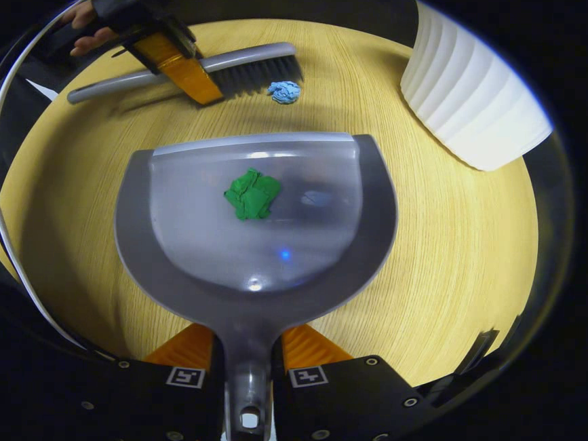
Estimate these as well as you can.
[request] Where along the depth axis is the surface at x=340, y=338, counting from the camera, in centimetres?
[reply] 15.7 cm
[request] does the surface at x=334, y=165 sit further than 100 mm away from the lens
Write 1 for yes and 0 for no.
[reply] 1
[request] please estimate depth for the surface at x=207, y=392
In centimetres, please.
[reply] 4.9 cm
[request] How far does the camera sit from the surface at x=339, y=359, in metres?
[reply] 0.083 m
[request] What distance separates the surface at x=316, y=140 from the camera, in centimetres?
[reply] 18.4 cm
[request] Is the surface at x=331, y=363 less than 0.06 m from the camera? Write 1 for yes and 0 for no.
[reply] 0
